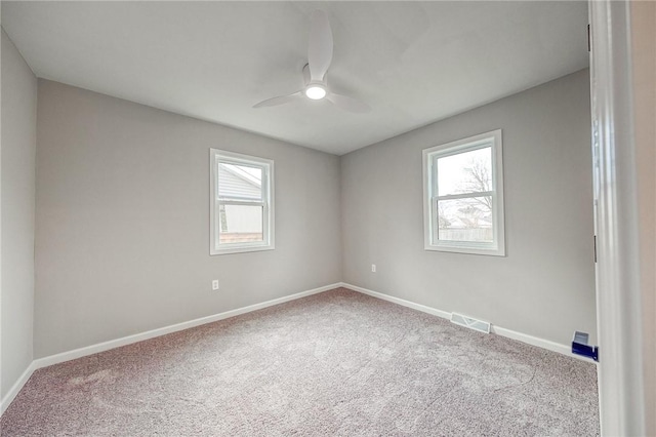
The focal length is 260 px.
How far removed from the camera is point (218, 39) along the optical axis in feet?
5.77

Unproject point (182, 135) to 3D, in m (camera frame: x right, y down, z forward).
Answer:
(-1.65, -0.94, 2.91)

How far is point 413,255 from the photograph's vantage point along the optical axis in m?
3.44

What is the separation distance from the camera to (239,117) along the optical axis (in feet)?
9.75

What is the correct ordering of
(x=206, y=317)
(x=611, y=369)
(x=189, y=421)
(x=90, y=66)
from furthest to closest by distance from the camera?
(x=206, y=317) → (x=90, y=66) → (x=189, y=421) → (x=611, y=369)

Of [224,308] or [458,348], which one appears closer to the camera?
[458,348]

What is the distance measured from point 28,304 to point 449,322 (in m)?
3.89

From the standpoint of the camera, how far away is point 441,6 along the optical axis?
153 centimetres

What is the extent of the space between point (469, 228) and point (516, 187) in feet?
2.08

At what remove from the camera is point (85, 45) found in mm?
1801

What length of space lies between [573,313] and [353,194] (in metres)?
2.98

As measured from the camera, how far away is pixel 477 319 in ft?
9.16

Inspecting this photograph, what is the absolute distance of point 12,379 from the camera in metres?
1.77

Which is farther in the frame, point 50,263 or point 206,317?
point 206,317

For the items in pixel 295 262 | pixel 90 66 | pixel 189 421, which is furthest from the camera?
pixel 295 262

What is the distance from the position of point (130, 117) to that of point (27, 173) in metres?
0.96

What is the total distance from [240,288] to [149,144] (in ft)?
6.42

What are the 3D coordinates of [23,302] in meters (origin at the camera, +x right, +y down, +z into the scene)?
(-2.29, 0.63, 1.92)

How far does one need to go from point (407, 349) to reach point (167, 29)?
10.2 feet

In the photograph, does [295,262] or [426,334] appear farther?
[295,262]

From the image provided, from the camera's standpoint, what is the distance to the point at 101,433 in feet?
4.83

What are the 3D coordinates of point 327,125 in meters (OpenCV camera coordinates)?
(-0.01, -1.19, 3.27)

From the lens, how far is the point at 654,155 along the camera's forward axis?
0.48 m
